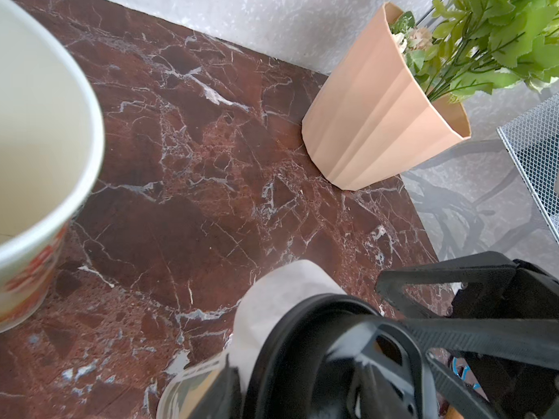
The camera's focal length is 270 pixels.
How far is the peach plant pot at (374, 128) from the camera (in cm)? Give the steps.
Real size: about 17.6 cm
Edges: (306, 147), (414, 78)
Size in pixels = sqrt((414 - 306)^2 + (147 - 78)^2) = 128 px
Depth = focal length * real size / size in pixels = 270 * 17.6 / 128 = 37.1 cm
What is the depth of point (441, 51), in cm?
34.8
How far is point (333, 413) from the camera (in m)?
0.078
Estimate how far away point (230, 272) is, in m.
0.283
